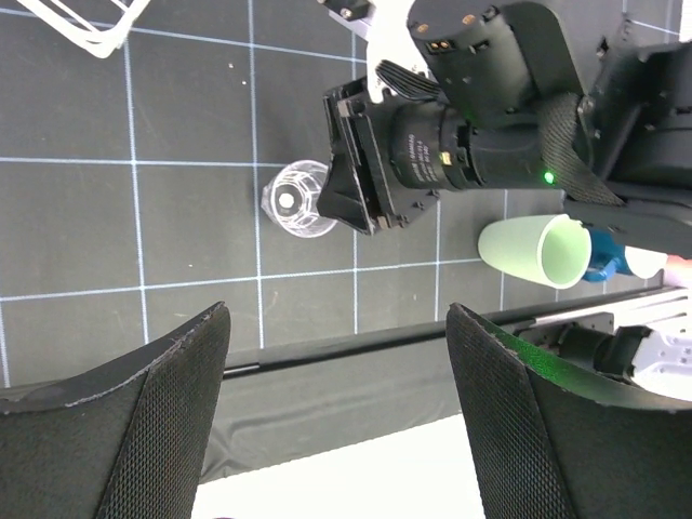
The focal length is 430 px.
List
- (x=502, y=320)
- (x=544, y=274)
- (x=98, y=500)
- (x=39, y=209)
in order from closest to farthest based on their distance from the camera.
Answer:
1. (x=98, y=500)
2. (x=39, y=209)
3. (x=544, y=274)
4. (x=502, y=320)

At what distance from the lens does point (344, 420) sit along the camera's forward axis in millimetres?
469

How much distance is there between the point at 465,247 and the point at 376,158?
29.2 centimetres

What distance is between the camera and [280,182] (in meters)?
0.405

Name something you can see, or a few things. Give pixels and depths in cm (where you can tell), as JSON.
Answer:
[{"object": "pale green cup", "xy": [537, 252], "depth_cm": 42.6}, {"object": "rack", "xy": [88, 26]}]

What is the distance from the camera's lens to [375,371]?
48.1 centimetres

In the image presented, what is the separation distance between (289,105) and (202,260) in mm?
169

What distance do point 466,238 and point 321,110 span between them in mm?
230

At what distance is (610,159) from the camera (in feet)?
0.573

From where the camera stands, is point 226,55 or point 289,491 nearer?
point 226,55

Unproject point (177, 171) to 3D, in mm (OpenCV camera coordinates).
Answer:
(-150, -80, 374)

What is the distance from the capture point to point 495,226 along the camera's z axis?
508 mm

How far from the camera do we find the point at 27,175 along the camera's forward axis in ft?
1.079

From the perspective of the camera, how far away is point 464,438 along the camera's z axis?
54.6 cm

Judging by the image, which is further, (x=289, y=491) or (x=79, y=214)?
(x=289, y=491)

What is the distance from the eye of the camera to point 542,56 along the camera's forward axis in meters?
0.157

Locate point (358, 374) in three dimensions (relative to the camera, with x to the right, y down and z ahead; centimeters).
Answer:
(1.3, 12.5, 47.2)

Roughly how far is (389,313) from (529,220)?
18.4 cm
